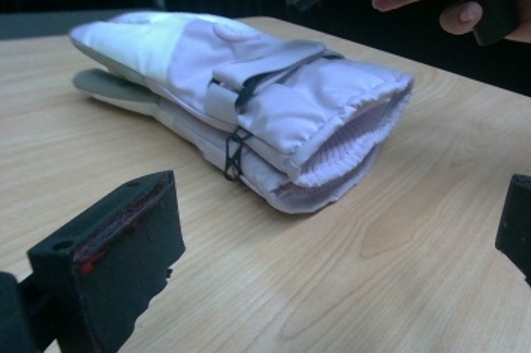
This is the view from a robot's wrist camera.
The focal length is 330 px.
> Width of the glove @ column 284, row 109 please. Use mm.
To grasp the glove @ column 284, row 109, the gripper must open about 88mm.
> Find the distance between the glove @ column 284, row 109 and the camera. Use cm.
Along the camera's viewing axis, the glove @ column 284, row 109 is 16.5cm out.
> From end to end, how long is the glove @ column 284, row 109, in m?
Along its longest axis, the glove @ column 284, row 109 measures 0.238m.
